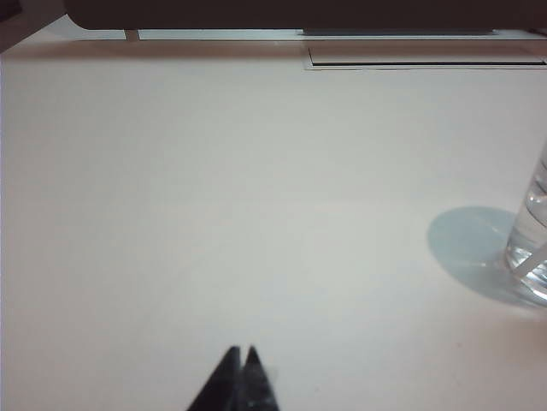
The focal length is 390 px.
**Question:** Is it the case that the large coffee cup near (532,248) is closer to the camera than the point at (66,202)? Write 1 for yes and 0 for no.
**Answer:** 1

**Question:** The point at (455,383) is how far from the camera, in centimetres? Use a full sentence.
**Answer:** The distance between the lens and the point at (455,383) is 21.4 cm.

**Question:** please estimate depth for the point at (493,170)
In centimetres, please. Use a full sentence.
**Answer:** Measured from the camera, the point at (493,170) is 38.1 cm away.

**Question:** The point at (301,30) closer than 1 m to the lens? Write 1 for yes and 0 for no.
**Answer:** 1

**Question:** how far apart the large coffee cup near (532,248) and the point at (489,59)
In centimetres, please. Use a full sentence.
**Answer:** The distance from the large coffee cup near (532,248) to the point at (489,59) is 50.6 cm.

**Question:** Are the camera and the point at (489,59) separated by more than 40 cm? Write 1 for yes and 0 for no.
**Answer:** 1

